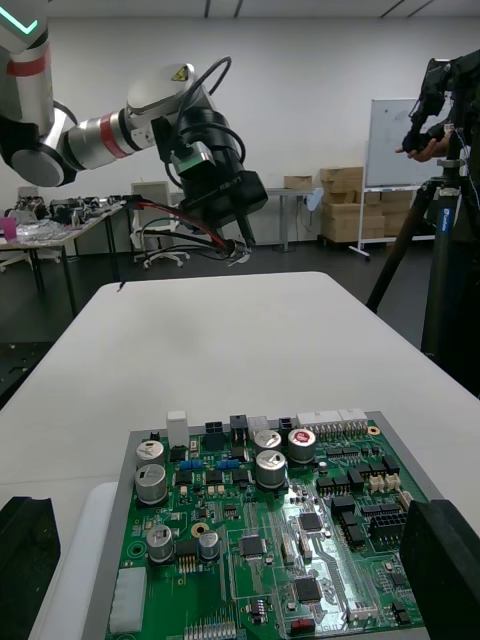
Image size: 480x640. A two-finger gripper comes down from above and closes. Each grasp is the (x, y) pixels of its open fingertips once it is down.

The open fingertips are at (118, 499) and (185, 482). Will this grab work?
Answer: Yes

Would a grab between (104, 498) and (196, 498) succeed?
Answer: Yes

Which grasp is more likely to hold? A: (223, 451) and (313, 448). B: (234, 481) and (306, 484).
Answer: B

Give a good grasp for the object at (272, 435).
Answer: [[222, 454], [314, 487]]

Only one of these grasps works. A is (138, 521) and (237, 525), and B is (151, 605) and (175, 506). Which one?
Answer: B

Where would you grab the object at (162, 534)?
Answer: [[172, 592], [176, 512]]

